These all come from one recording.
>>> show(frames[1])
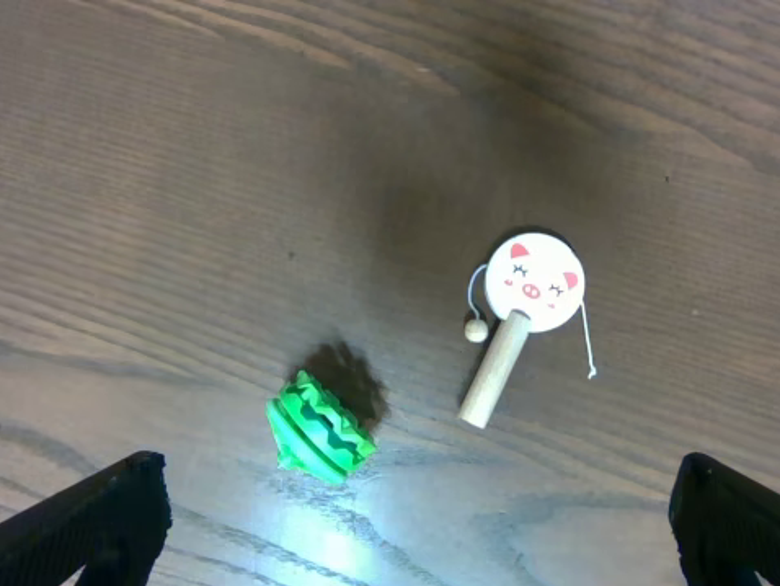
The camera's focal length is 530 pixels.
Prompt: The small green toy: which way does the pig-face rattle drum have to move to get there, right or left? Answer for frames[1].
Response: Left

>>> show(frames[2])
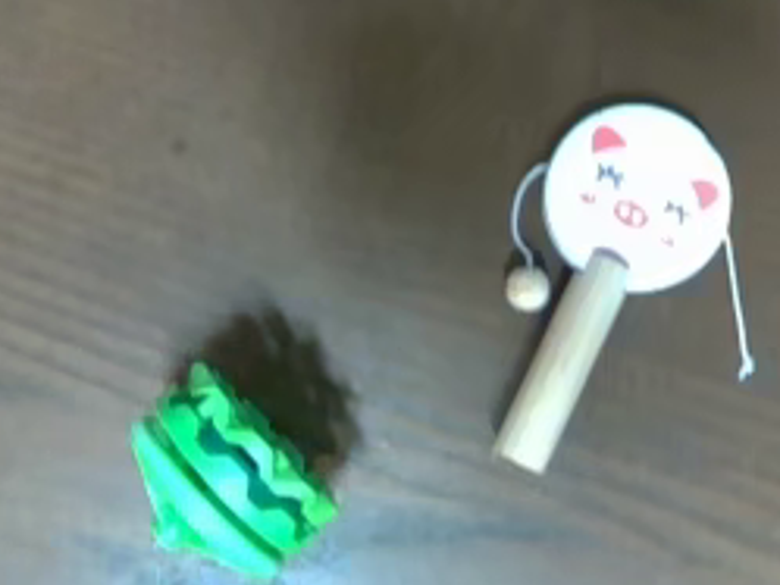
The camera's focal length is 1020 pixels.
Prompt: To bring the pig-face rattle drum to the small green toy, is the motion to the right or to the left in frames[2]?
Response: Left

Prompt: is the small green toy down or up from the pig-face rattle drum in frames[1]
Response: Down

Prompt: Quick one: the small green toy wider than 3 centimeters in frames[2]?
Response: Yes

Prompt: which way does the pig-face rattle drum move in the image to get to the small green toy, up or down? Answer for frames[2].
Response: Down

